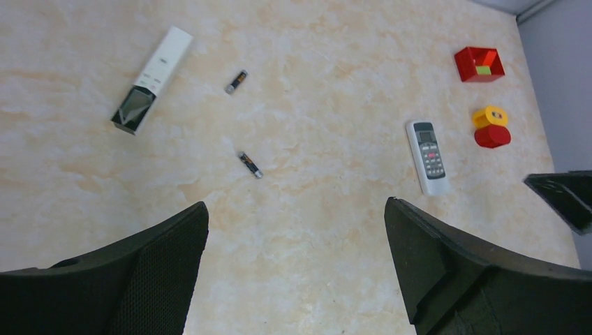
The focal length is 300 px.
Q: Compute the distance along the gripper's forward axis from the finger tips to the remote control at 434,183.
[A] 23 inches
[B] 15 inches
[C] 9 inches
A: C
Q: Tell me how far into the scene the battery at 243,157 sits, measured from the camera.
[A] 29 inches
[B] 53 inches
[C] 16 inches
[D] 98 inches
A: C
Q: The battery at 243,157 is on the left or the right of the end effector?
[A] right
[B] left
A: B
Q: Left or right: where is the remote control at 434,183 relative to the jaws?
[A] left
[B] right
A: B
